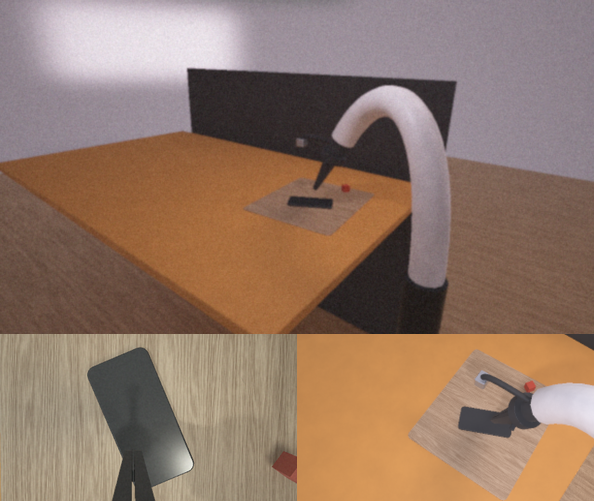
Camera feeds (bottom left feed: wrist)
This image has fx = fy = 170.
Measure how far the cube sits above or below the gripper's centerline in the wrist view. Answer in millimeters. Use a full sentence.
=> The gripper's vertical error to the cube, expressed in its own frame, is 43 mm down.
What's the horizontal offset of the cube from the tool tip in this view? Answer in millimeters. Use a full sentence.
=> The off-center distance of the cube from the gripper centerline is 169 mm right.
Report the distance the cube lies ahead of the fingertips along the gripper's heading. Answer in millimeters. Use a full sentence.
=> Moving straight along its axis, the tool tip reaches the level of the cube after 17 mm.
